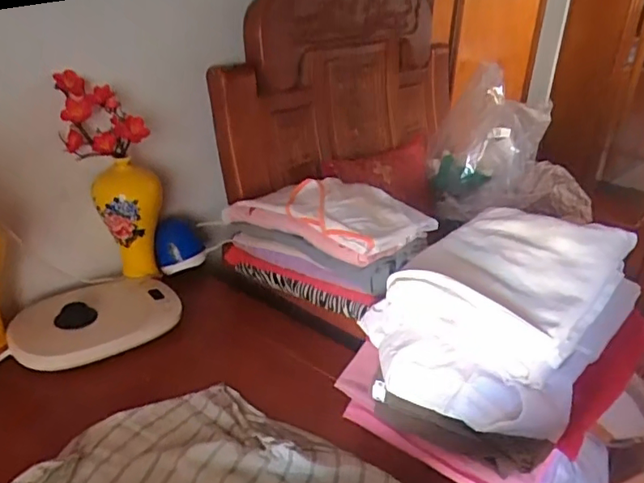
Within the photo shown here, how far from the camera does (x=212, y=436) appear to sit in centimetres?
61.3

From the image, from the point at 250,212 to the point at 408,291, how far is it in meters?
0.324

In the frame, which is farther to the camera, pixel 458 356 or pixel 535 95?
pixel 535 95

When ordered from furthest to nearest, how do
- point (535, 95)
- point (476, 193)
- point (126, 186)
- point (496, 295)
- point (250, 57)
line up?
point (535, 95), point (476, 193), point (250, 57), point (126, 186), point (496, 295)

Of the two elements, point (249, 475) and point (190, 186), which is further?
point (190, 186)

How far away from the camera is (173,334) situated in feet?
2.586

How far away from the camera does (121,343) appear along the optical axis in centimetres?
75.7

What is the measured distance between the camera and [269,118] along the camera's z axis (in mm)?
898

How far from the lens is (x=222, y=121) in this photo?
0.883m

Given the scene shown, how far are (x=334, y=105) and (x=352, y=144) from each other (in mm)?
156

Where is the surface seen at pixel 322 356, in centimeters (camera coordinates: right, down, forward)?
(0.1, 15.9, 76.0)

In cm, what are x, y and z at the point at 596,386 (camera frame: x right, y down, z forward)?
(27.8, 14.7, 54.6)

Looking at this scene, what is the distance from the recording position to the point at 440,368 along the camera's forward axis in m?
0.566

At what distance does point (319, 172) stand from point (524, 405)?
633 mm

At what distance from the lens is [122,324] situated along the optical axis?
0.779 metres

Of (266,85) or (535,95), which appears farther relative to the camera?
(535,95)

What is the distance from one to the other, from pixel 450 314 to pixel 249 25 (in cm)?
58.8

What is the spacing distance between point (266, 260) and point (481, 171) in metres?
0.554

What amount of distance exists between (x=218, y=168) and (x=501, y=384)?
58.1cm

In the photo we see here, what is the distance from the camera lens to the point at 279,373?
0.728 metres

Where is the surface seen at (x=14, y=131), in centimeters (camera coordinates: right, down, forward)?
(-40.2, -14.4, 73.1)

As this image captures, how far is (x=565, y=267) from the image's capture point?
587 millimetres

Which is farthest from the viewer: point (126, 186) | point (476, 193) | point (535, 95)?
point (535, 95)
